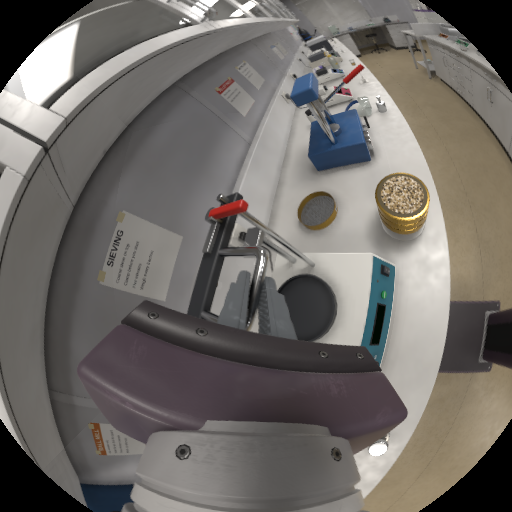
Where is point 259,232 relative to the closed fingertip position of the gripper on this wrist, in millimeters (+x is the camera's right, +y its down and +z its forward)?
(8, -74, 168)

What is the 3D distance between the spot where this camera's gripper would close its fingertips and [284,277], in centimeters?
32.9

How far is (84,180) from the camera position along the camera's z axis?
0.931 ft

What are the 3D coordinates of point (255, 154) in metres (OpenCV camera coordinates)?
(-0.002, -0.446, 0.718)

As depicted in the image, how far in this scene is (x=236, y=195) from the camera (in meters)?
0.244

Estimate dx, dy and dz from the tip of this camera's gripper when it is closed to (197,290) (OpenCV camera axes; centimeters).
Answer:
(-7.3, 1.5, 3.9)

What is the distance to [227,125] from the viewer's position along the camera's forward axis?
0.659 meters

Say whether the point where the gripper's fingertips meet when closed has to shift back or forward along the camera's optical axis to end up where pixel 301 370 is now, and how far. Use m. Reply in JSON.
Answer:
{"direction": "back", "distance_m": 0.129}

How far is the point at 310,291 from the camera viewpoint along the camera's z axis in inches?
16.46

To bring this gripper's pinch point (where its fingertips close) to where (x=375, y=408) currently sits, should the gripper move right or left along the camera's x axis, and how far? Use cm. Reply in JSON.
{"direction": "right", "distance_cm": 4.1}

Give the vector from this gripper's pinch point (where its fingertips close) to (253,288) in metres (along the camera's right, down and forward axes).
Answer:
(-0.001, 0.001, -0.020)

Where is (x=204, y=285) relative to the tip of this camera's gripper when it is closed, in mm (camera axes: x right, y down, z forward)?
(-62, 7, 32)

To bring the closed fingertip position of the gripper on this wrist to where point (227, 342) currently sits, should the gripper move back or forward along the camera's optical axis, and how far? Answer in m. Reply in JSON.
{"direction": "back", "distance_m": 0.122}

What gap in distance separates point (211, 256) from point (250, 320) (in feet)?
0.342

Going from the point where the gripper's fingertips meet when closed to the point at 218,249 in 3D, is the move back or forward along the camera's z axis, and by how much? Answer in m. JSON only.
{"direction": "forward", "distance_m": 0.040}

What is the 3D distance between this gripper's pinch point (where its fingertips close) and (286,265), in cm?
33.9

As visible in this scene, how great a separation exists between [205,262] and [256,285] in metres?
0.097

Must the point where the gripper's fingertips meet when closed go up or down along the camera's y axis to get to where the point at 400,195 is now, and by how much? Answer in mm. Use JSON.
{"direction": "up", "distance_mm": 177}

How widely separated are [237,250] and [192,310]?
0.098 metres

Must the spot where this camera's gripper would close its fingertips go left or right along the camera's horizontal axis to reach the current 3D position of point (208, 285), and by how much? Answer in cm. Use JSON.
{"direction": "left", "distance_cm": 5.6}
